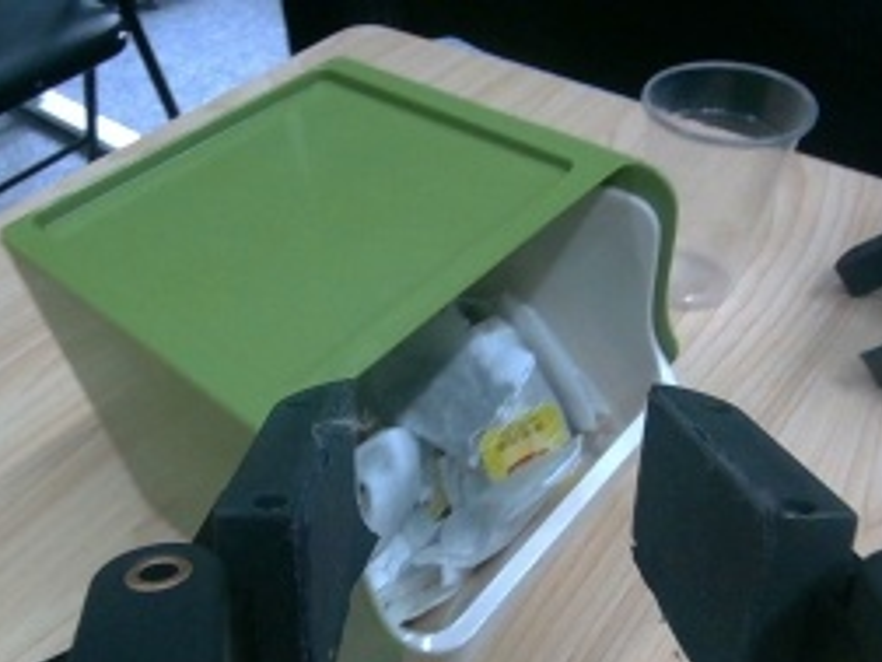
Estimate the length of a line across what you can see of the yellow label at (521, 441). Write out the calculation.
Real size ~ 2.8 cm
Edge pixels: (485, 460), (563, 421)
Size in the image = sqrt((563 - 485)**2 + (460 - 421)**2) = 87 px
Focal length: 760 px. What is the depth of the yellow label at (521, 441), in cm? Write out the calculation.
Distance from the camera = focal length * real size / size in the image = 760 * 2.8 / 87 = 24.5 cm
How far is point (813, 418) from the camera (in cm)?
32.3
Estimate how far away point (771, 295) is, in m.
0.376
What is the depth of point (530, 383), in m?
0.254
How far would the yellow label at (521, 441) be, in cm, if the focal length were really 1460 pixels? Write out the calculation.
Distance from the camera = focal length * real size / size in the image = 1460 * 2.8 / 87 = 47.0 cm
